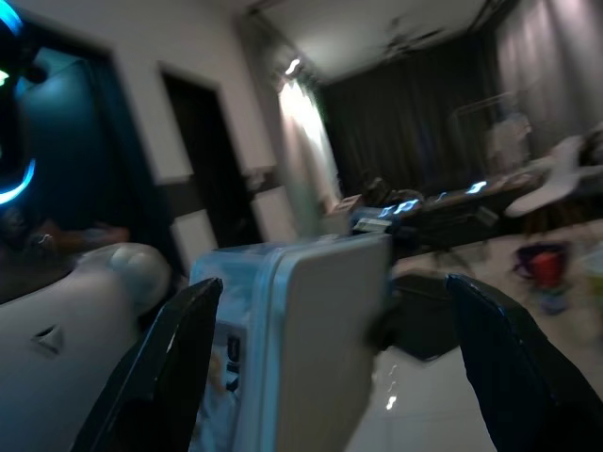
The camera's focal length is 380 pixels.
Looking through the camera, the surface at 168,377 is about 7.1 centimetres away.
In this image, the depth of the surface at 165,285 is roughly 39.9 centimetres.
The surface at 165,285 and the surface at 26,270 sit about 15.5 centimetres from each other.
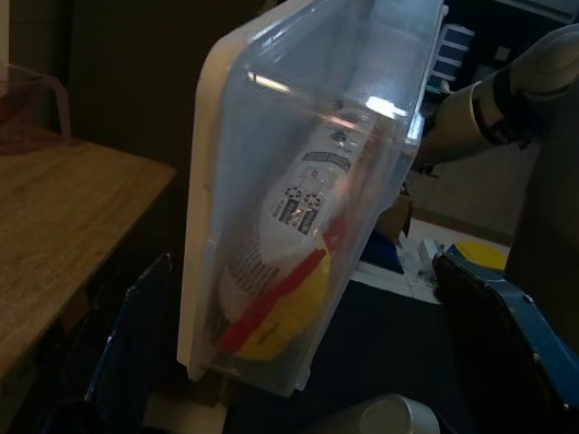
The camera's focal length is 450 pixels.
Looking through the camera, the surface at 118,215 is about 54.6 centimetres away.
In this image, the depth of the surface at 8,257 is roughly 41.2 centimetres.
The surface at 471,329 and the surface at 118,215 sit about 52.1 centimetres from each other.
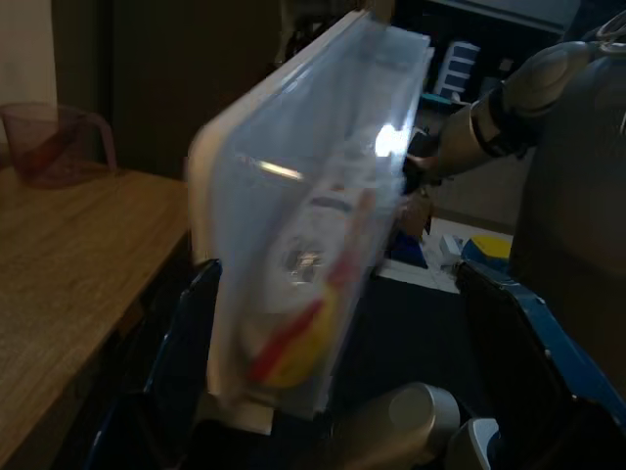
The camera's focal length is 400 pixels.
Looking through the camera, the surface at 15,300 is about 38.0 centimetres away.
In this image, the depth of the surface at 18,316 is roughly 36.2 centimetres.
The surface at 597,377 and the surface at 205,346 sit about 7.6 centimetres from each other.
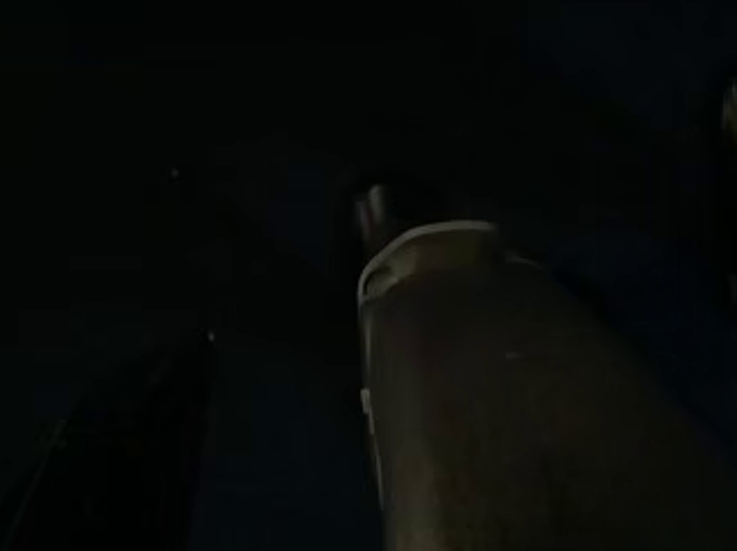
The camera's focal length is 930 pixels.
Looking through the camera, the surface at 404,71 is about 57.3 centimetres away.
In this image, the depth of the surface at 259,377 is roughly 61.6 centimetres.
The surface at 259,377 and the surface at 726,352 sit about 31.4 centimetres from each other.
